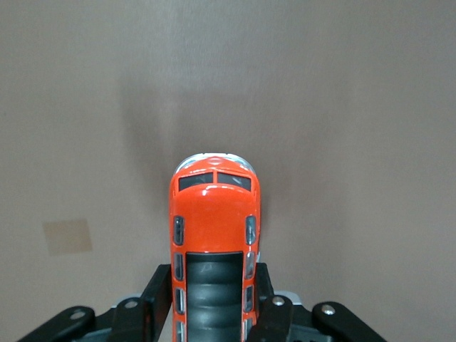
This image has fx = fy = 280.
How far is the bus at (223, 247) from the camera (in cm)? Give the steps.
Actual size ≈ 4.4 cm
Opposite edges: (170, 247), (258, 247)
Apparent size = 258 − 170 = 88 px
Distance = focal length × actual size ÷ apparent size = 280 × 4.4 ÷ 88 = 14.0 cm
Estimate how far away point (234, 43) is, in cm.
16.0
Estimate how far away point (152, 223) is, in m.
0.174
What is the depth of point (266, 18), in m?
0.159
